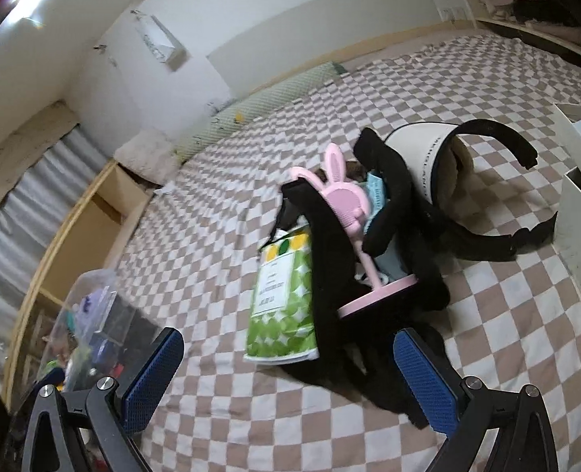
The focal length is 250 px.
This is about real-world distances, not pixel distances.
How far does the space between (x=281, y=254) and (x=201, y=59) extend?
1.17 metres

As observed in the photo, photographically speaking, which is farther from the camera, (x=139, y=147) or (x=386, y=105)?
(x=139, y=147)

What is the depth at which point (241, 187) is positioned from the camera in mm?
693

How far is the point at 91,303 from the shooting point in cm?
36.8

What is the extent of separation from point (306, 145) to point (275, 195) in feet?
0.62

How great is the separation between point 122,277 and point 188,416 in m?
0.66

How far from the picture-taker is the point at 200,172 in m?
0.98

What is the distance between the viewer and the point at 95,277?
434mm

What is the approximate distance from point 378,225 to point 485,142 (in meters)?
0.38

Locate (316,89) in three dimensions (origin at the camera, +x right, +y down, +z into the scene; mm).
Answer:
(108, -635, 933)

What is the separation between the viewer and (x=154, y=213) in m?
0.96

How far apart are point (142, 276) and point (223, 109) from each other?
931mm

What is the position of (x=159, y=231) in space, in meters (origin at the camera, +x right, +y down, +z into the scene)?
(-0.481, -0.024, 0.826)

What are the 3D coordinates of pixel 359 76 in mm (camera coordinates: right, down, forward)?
(271, -644, 817)

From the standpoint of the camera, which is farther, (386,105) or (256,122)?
(256,122)

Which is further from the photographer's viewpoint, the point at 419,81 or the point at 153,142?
the point at 153,142

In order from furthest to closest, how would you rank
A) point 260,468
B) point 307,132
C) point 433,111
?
point 307,132
point 433,111
point 260,468

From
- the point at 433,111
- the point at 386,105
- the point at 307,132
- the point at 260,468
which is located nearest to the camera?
the point at 260,468

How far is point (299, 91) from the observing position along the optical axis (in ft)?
3.16

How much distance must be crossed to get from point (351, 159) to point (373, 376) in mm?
434

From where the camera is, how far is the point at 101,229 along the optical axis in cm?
103.0

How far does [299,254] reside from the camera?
29.1 cm

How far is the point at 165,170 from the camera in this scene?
1082mm
